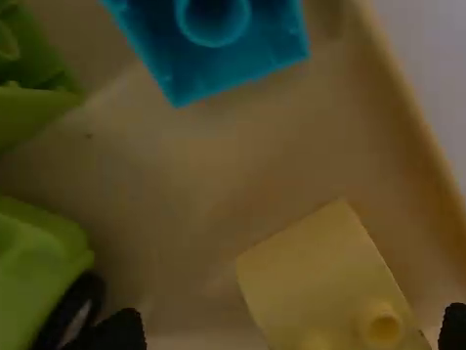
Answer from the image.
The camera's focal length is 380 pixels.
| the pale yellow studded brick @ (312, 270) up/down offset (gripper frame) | up 15 millimetres |
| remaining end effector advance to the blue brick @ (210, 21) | 15 millimetres |
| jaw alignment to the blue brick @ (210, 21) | left 17 millimetres, up 69 millimetres |
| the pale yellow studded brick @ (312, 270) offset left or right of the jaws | right 4 millimetres |
